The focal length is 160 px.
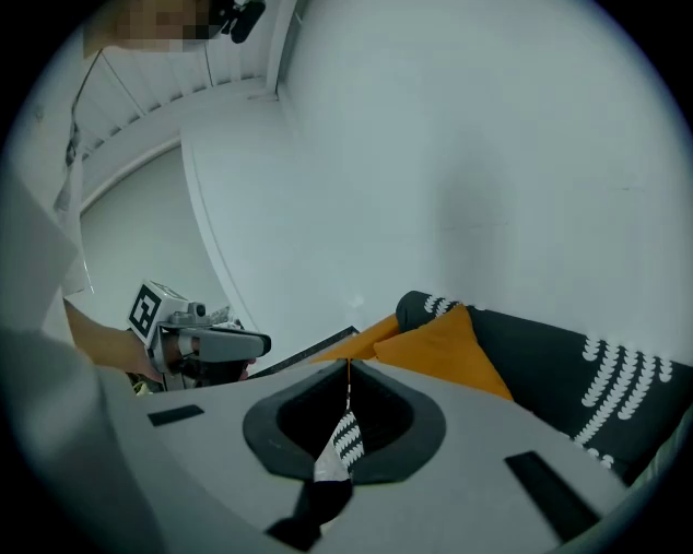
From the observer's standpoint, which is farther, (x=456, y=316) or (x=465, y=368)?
(x=456, y=316)

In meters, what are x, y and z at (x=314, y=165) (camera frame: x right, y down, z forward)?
(-0.256, -0.884, 1.151)

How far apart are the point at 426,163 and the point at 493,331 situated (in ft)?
2.053

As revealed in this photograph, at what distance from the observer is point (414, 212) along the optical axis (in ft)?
2.082

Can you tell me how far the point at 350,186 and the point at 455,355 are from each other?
978 millimetres

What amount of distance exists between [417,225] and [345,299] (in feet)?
3.564

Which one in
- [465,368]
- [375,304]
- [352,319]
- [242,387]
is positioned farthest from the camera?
[352,319]

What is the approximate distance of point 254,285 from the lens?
1.307 meters

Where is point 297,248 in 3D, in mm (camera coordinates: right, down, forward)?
(-433, -253, 1425)

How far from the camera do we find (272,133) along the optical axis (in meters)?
1.184

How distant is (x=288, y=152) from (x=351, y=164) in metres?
0.881

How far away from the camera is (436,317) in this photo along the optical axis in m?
0.581

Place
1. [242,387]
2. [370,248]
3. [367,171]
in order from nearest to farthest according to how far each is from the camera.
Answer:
[242,387], [367,171], [370,248]

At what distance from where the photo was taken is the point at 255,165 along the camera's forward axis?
1.179 metres

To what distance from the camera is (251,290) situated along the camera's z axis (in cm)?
130.3

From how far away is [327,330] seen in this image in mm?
1628

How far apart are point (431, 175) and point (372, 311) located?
101.0 cm

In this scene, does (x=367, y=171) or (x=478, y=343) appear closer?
(x=478, y=343)

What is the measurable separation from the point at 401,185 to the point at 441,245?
0.303 m

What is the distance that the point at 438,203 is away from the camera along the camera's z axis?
1.731ft

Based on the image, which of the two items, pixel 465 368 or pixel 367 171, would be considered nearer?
pixel 465 368

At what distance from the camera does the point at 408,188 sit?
61.1 cm

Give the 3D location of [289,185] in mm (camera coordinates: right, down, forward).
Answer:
(-512, -819, 1318)
